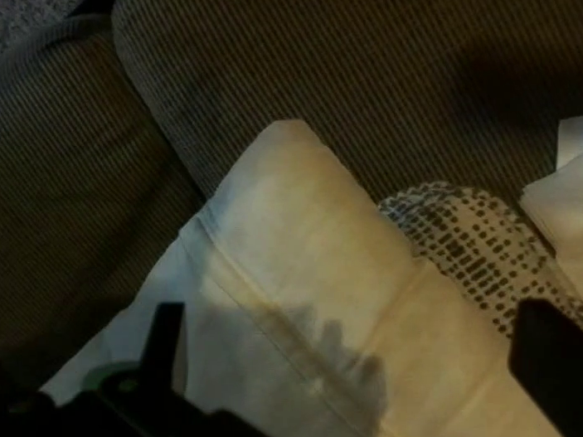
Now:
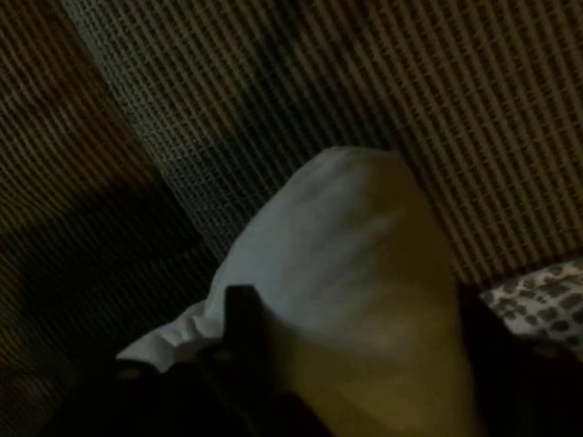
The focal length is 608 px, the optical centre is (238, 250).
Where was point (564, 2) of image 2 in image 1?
[377, 68]
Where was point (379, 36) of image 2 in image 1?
[295, 89]
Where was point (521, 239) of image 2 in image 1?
[379, 185]
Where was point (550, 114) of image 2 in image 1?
[380, 120]
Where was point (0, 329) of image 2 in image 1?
[91, 279]
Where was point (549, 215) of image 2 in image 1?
[390, 170]
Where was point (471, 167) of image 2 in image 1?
[348, 150]
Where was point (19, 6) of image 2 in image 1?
[110, 87]
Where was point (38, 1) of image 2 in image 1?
[120, 84]
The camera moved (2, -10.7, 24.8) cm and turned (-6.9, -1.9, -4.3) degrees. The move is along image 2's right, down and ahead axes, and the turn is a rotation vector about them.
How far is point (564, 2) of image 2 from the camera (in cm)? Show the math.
Match in image 1: (377, 68)
Lens distortion: small
With the camera's turn undone = (377, 68) rotated by (6.9, 1.9, 4.3) degrees = (422, -5)
Shift in x = 422 - 564 = -142 px
Pixels from centre = 422 - 238 = 184 px
Depth = (focal length * move right - pixels from centre * move ahead) / shift = (608 * 2 - 184 * 24.8) / (-142) = (1216 - 4563.2) / (-142) = -3347.2 / (-142) = 23.6 cm
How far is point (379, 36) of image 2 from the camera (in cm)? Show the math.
Match in image 1: (295, 89)
Lens distortion: small
With the camera's turn undone = (295, 89) rotated by (6.9, 1.9, 4.3) degrees = (333, 13)
Shift in x = 333 - 379 = -46 px
Pixels from centre = 333 - 238 = 95 px
Depth = (focal length * move right - pixels from centre * move ahead) / shift = (608 * 2 - 95 * 24.8) / (-46) = (1216 - 2356) / (-46) = -1140 / (-46) = 24.8 cm
